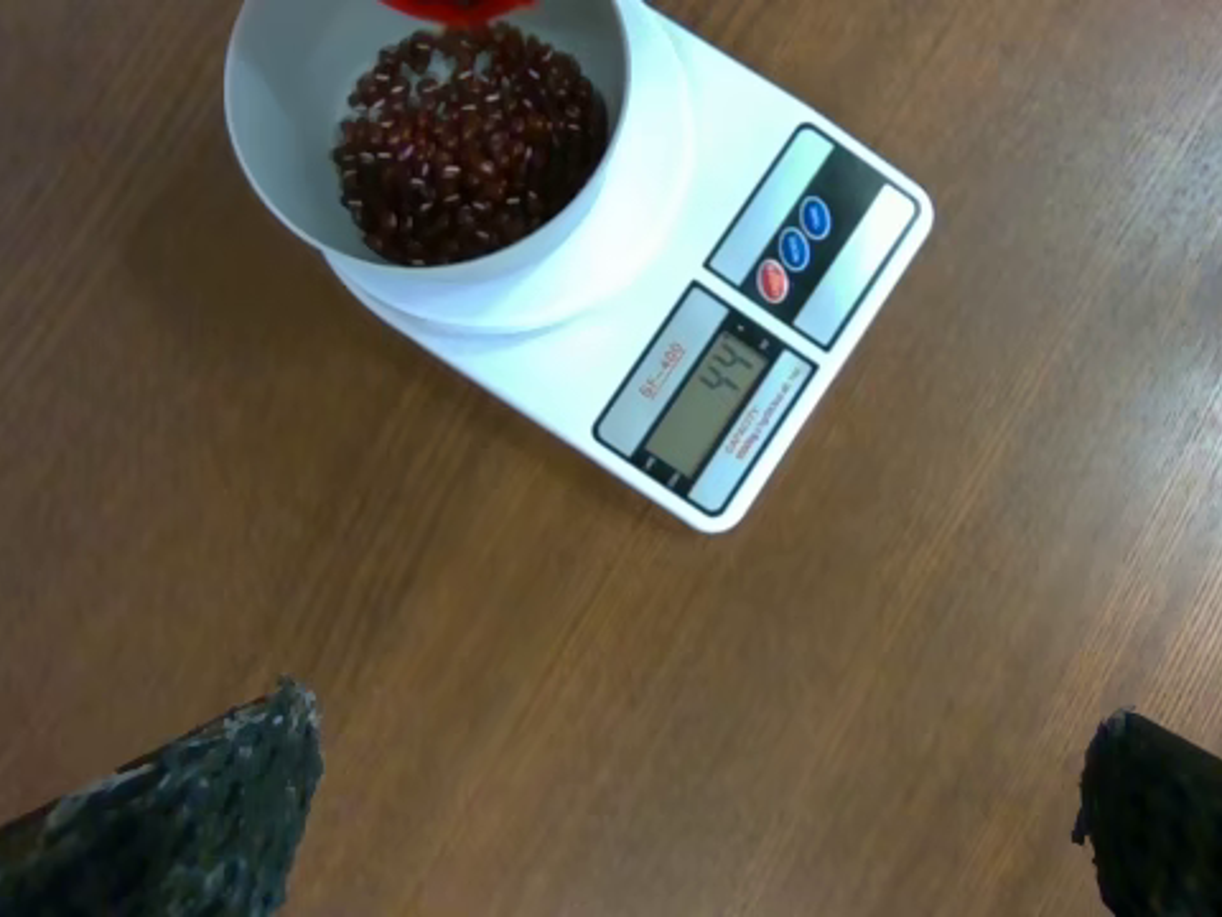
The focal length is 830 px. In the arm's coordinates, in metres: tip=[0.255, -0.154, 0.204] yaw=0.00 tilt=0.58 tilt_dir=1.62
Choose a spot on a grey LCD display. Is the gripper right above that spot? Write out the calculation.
Grey LCD display: at (731, 368)
Going straight down, the gripper lands at: (727, 624)
Offset right in the picture ≈ 0.001 m
Offset up in the picture ≈ 0.093 m
Picture right, in the arm's axes = (cos(yaw), sin(yaw)) = (cos(0.00), sin(0.00)) = (1.000, 0.000)
Picture up, in the arm's axes = (-sin(yaw), cos(yaw)) = (0.000, 1.000)
Move = offset right × picture right + offset up × picture up = 0.001 × (1.000, 0.000) + 0.093 × (0.000, 1.000) = (0.001, 0.093) m
New position = tip + move = (0.255, -0.154) + (0.001, 0.093) = (0.256, -0.061) m
Distance to move = √(0.001² + 0.093²) = 0.093 m
Lined up (within 0.02 m)? 0.093 ≥ 0.02, so no
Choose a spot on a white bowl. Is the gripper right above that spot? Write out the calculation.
White bowl: at (309, 42)
Going straight down, the gripper lands at: (727, 624)
Offset right in the picture ≈ -0.135 m
Offset up in the picture ≈ 0.188 m
Picture right, in the arm's axes = (cos(yaw), sin(yaw)) = (cos(0.00), sin(0.00)) = (1.000, 0.000)
Picture up, in the arm's axes = (-sin(yaw), cos(yaw)) = (0.000, 1.000)
Move = offset right × picture right + offset up × picture up = -0.135 × (1.000, 0.000) + 0.188 × (0.000, 1.000) = (-0.135, 0.188) m
New position = tip + move = (0.255, -0.154) + (-0.135, 0.188) = (0.120, 0.034) m
Distance to move = √((-0.135)² + 0.188²) = 0.231 m
Lined up (within 0.02 m)? 0.231 ≥ 0.02, so no
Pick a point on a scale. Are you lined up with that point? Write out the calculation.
Scale: at (665, 342)
Going straight down, the gripper lands at: (727, 624)
Offset right in the picture ≈ -0.022 m
Offset up in the picture ≈ 0.101 m
Picture right, in the arm's axes = (cos(yaw), sin(yaw)) = (cos(0.00), sin(0.00)) = (1.000, 0.000)
Picture up, in the arm's axes = (-sin(yaw), cos(yaw)) = (0.000, 1.000)
Move = offset right × picture right + offset up × picture up = -0.022 × (1.000, 0.000) + 0.101 × (0.000, 1.000) = (-0.022, 0.101) m
New position = tip + move = (0.255, -0.154) + (-0.022, 0.101) = (0.233, -0.053) m
Distance to move = √((-0.022)² + 0.101²) = 0.103 m
Lined up (within 0.02 m)? 0.103 ≥ 0.02, so no
